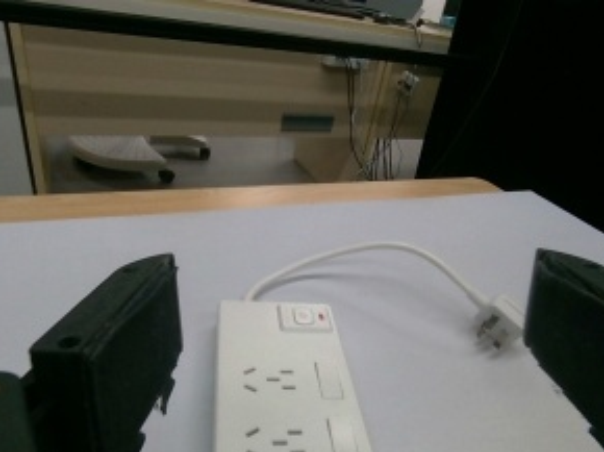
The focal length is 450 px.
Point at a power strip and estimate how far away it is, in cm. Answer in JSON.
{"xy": [292, 442], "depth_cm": 24.3}
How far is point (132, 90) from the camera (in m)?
1.36
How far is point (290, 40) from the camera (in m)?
1.19
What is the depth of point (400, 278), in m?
0.45
